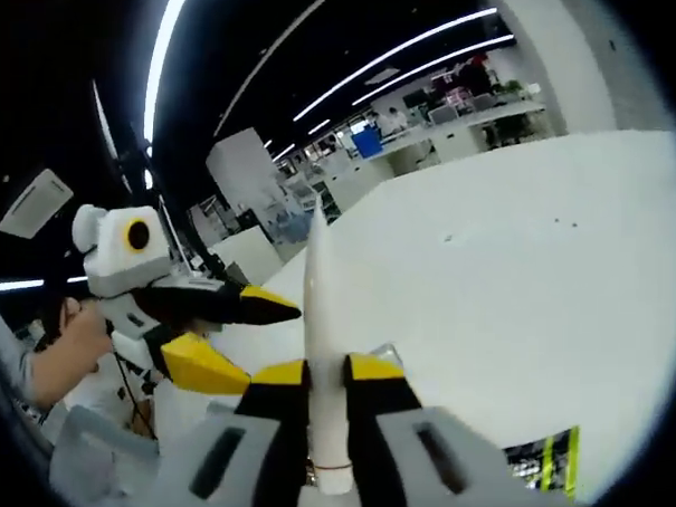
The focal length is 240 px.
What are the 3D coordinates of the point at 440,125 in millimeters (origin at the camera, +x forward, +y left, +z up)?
(2486, -1334, 1636)

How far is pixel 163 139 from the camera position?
2.70 metres

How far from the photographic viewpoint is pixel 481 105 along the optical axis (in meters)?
2.24

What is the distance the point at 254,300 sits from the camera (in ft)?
0.53

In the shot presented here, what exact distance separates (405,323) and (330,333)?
0.620 ft

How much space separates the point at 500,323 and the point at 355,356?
7.02 inches

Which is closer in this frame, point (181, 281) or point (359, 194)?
point (181, 281)

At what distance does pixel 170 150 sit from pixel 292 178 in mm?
2434

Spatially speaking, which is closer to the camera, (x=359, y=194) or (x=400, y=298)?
(x=400, y=298)

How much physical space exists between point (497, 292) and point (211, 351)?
276 mm

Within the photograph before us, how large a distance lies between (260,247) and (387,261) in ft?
6.00

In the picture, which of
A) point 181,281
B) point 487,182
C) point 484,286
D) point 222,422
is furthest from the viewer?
point 487,182

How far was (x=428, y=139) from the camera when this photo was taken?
6.134 ft

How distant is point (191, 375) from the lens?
0.08m

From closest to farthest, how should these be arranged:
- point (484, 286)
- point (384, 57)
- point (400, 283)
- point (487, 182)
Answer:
point (484, 286), point (400, 283), point (487, 182), point (384, 57)

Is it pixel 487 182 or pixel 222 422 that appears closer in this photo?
pixel 222 422

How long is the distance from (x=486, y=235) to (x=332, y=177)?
2806mm

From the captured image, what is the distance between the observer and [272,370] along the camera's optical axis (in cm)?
9.1

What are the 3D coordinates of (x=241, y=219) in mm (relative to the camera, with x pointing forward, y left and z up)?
(4174, 1822, 650)

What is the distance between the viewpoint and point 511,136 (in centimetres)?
193.3

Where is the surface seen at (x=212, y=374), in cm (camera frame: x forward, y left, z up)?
(8.5, 5.6, -5.5)

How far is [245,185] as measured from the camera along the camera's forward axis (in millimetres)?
4057

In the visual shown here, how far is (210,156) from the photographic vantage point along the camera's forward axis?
3.99 meters
